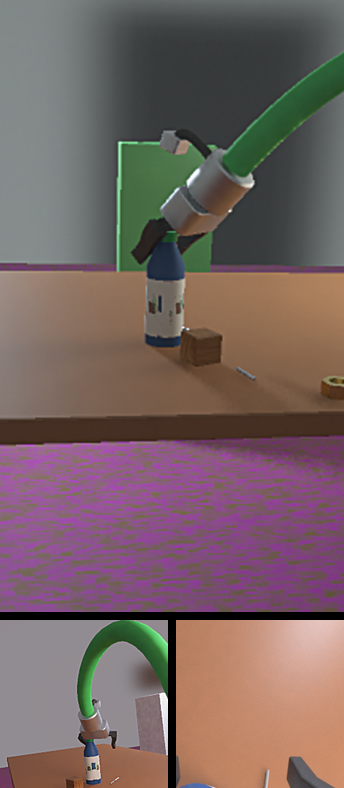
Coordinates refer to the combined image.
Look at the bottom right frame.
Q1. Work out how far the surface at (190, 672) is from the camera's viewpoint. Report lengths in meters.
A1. About 0.315 meters

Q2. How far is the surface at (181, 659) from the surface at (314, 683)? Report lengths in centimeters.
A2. About 25.1 centimeters

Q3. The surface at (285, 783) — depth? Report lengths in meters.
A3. About 0.250 meters

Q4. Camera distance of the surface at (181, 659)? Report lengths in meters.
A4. About 0.326 meters

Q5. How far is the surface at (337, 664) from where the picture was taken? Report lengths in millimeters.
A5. About 366 millimeters

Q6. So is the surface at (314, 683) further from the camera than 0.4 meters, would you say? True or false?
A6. False

